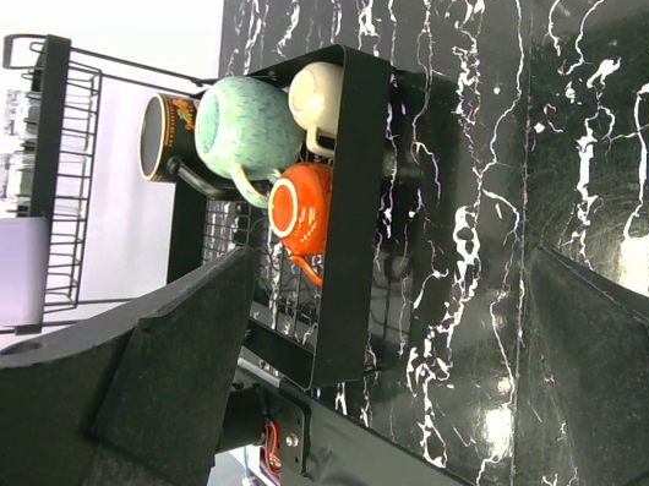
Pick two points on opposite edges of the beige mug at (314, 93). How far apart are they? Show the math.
Real size ≈ 7.4 cm
Edges: (309, 149), (318, 62)
Apparent size = sqrt((318 - 309)^2 + (149 - 62)^2) = 87 px
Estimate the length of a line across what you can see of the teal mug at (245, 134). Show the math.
Real size ≈ 10.5 cm
Edges: (219, 175), (275, 88)
Apparent size = sqrt((275 - 219)^2 + (175 - 88)^2) = 103 px
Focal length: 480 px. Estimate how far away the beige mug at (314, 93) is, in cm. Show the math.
Depth = focal length * real size / apparent size = 480 * 7.4 / 87 = 40.8 cm
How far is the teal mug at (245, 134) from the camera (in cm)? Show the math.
Depth = focal length * real size / apparent size = 480 * 10.5 / 103 = 48.9 cm
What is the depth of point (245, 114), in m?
0.46
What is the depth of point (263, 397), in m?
0.55
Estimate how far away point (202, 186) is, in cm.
51.8
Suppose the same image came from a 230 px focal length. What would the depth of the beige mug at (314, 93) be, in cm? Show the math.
Depth = focal length * real size / apparent size = 230 * 7.4 / 87 = 19.6 cm
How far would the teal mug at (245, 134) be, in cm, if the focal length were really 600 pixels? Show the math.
Depth = focal length * real size / apparent size = 600 * 10.5 / 103 = 61.2 cm
